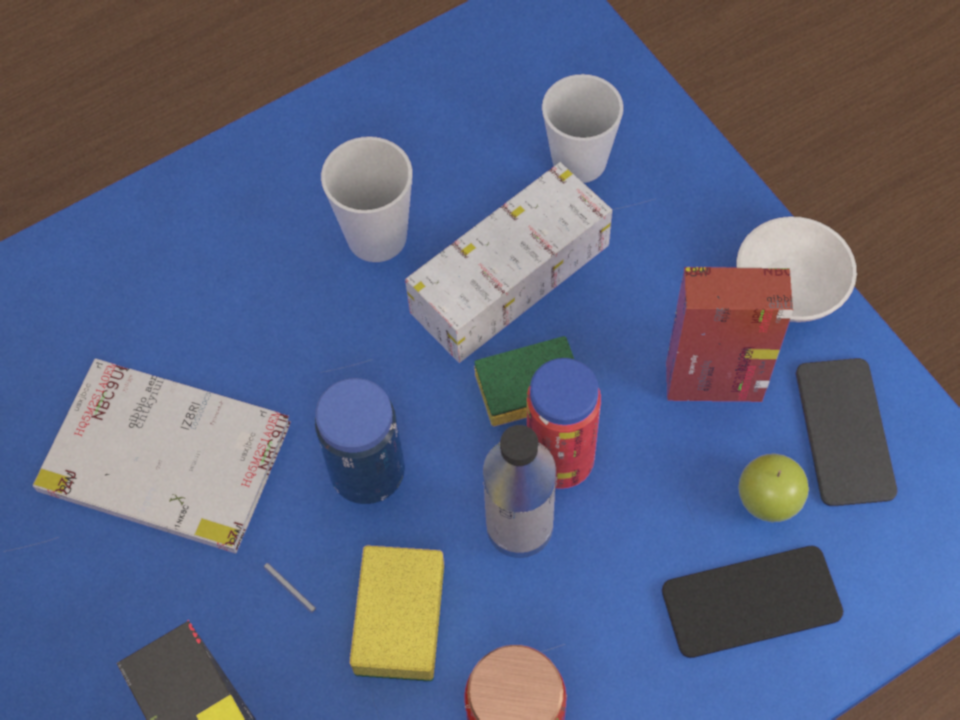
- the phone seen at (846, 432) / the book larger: the book
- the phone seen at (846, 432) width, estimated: 7 centimetres
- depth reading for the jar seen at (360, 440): 124 centimetres
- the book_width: 14 centimetres
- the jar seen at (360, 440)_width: 7 centimetres
